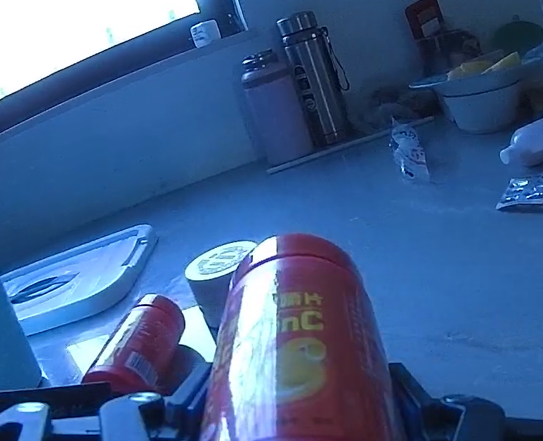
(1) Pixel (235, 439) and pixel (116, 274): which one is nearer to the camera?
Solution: pixel (235, 439)
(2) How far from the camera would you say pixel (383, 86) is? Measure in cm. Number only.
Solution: 91.8
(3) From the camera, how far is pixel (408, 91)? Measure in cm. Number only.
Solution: 87.8
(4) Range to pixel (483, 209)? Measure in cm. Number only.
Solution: 46.2
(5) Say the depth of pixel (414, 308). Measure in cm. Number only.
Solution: 35.7
